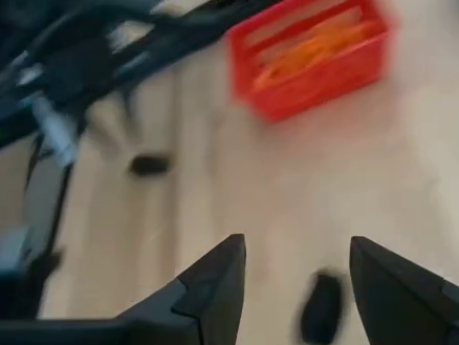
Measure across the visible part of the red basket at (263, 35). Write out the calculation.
Real span ≈ 14.8 cm
Edges: (234, 80), (387, 17)
Span in pixels = sqrt((387 - 234)^2 + (80 - 17)^2) = 165 px
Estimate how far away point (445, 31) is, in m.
0.32
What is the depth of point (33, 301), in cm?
38.2
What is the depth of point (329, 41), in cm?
35.3
